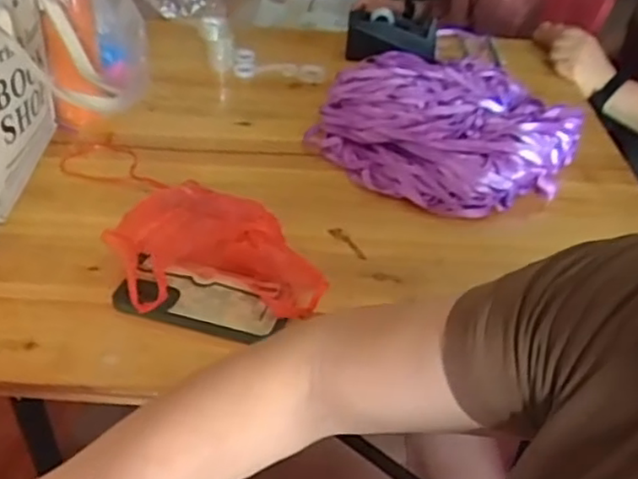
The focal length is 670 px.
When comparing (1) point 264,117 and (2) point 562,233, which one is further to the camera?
(1) point 264,117

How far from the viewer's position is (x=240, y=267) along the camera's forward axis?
0.650 m

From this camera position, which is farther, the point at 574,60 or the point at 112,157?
the point at 574,60

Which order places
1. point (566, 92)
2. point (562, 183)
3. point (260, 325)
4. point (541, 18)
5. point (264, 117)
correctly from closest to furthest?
point (260, 325), point (562, 183), point (264, 117), point (566, 92), point (541, 18)

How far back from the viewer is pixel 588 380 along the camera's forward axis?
0.956ft

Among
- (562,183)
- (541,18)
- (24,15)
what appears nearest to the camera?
(24,15)

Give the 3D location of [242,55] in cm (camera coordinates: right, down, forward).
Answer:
(-12.5, -30.1, 109.0)

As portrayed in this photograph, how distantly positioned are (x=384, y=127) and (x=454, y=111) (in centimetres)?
10.5

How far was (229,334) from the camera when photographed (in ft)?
1.995

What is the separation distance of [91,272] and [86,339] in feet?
0.317

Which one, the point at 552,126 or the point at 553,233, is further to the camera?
the point at 552,126

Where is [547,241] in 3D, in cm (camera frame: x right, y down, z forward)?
(26.1, 0.2, 76.4)

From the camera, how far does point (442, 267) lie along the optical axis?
0.701 metres

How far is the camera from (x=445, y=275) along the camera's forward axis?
0.688m

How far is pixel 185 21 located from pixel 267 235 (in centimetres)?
54.3

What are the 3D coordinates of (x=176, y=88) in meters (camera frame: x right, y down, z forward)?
(-0.219, -0.234, 1.030)

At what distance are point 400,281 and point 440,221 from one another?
11.8 centimetres

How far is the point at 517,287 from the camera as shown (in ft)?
1.114

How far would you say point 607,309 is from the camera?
0.953ft

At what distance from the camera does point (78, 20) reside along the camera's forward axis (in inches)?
32.88

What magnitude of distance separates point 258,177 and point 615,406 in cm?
60.6

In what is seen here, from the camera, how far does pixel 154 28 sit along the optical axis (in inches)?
41.35

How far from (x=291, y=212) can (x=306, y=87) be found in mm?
367
